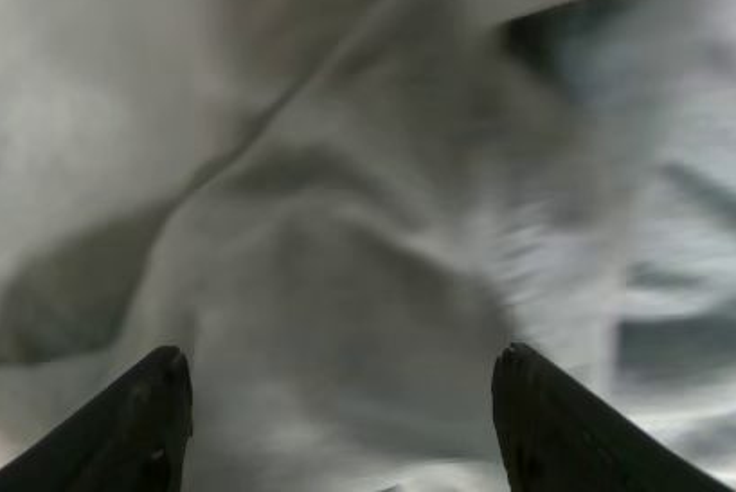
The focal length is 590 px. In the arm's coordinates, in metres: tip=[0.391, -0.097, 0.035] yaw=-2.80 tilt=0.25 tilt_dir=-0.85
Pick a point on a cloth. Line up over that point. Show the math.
Cloth: at (161, 119)
Going straight down, the gripper lands at: (357, 270)
Gap right in the picture: about -0.047 m
Gap up in the picture: about 0.035 m
Picture right, in the arm's axes = (cos(yaw), sin(yaw)) = (cos(-2.80), sin(-2.80)) = (-0.942, -0.335)
Picture up, in the arm's axes = (-sin(yaw), cos(yaw)) = (0.335, -0.942)
Move = gap right * picture right + gap up * picture up = -0.047 * (-0.942, -0.335) + 0.035 * (0.335, -0.942) = (0.056, -0.017) m
Target = tip + move = (0.391, -0.097) + (0.056, -0.017) = (0.447, -0.114) m
Distance to move = sqrt(0.056^2 + (-0.017)^2) = 0.059 m
Lined up before moving (within 0.02 m)? 0.059 >= 0.02, so no
